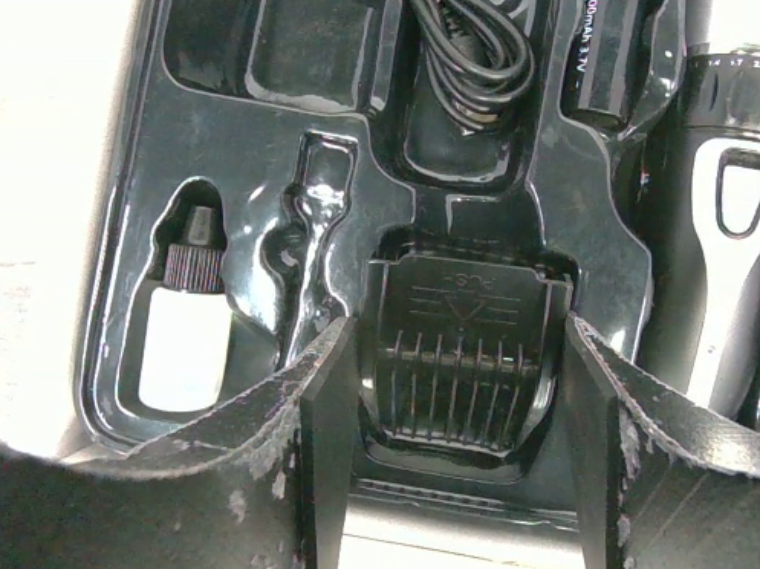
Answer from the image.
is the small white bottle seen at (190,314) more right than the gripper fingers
Nope.
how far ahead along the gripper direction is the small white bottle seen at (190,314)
0.8 centimetres in the pointing direction.
